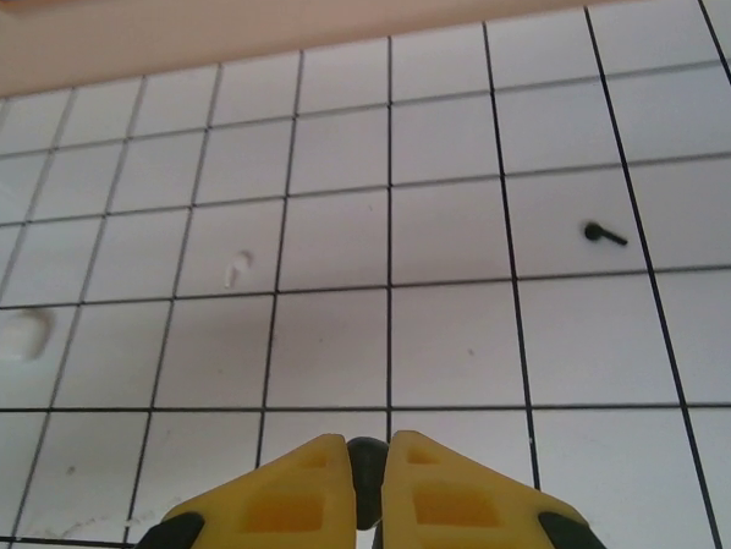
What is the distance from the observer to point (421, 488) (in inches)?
2.73

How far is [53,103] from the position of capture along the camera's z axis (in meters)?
0.60

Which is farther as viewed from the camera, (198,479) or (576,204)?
(576,204)

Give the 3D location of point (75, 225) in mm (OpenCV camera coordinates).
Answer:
(-305, -51, 500)

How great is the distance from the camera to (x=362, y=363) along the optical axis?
1.237ft

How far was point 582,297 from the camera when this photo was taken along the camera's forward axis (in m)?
0.37

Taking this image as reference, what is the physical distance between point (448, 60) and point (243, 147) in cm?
22.8

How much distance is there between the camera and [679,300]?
35.3cm

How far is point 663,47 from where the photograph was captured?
1.489 feet

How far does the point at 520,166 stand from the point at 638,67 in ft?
0.50

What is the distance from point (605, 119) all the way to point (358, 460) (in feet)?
1.46

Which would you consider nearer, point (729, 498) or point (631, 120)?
point (729, 498)

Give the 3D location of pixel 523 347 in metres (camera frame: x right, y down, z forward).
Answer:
(0.118, 0.055, 0.359)

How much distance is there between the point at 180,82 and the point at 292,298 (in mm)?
329

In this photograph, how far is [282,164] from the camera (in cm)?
48.1

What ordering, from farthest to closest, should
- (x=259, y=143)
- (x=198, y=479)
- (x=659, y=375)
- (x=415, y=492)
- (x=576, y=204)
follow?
(x=259, y=143) > (x=576, y=204) > (x=198, y=479) > (x=659, y=375) > (x=415, y=492)

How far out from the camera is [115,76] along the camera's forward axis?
0.59 m

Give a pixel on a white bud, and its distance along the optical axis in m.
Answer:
(238, 268), 0.438 m
